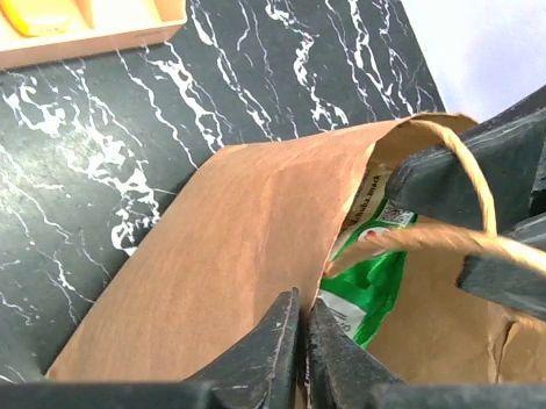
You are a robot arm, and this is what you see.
(1) Please say if the paper bag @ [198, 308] is on the left or right of the tool.
Solution: left
(2) What's the depth to the paper bag?
Solution: around 8.0 in
